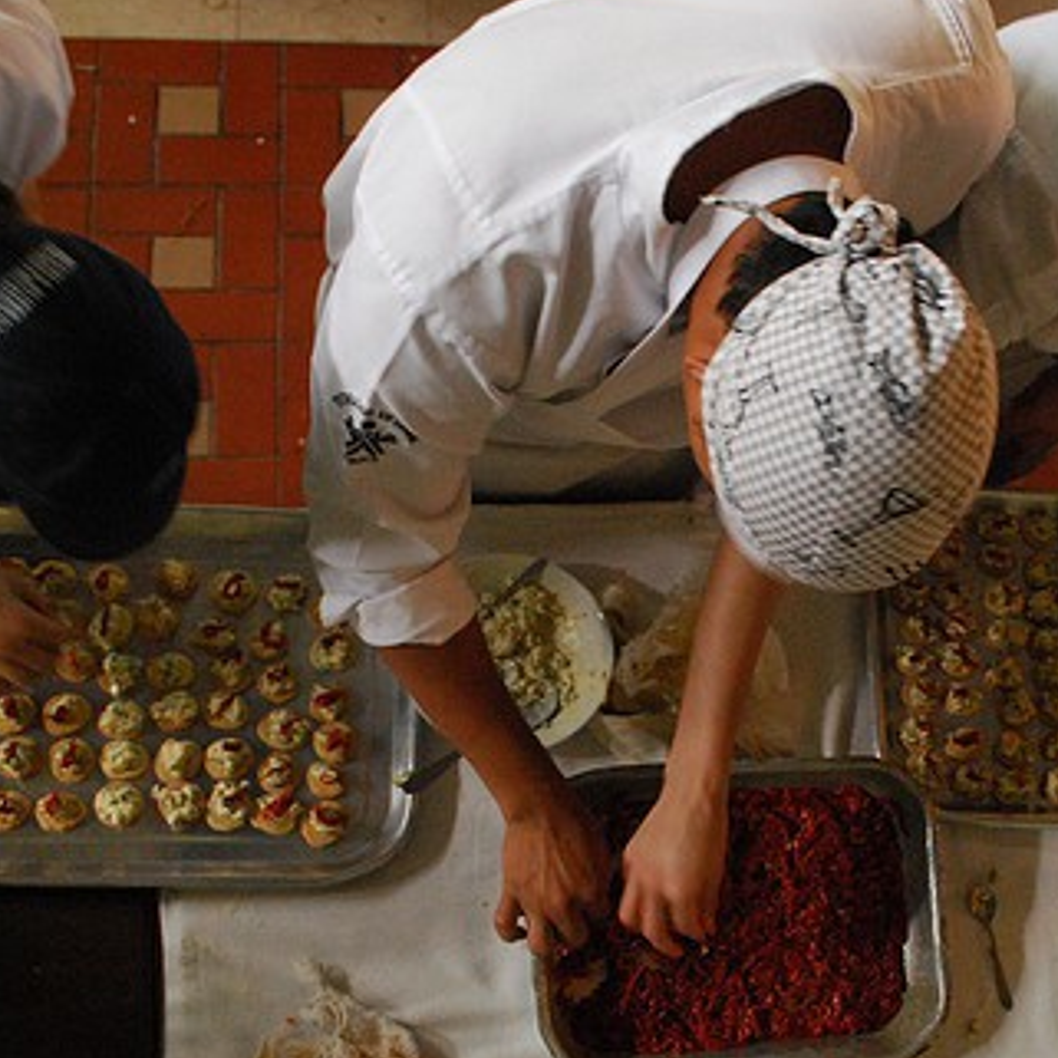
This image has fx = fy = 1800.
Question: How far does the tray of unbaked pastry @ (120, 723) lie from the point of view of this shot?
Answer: 176.3 centimeters.

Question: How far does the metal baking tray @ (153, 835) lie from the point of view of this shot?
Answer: 173.4 centimeters.

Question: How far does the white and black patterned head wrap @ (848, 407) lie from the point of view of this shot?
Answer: 124.5 centimeters.

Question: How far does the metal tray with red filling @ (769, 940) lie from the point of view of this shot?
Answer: 178.1 centimeters.

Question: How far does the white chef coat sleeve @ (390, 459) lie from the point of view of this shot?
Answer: 150.0 centimeters.

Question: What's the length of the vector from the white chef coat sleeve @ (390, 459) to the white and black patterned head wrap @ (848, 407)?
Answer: 44.8 centimeters.

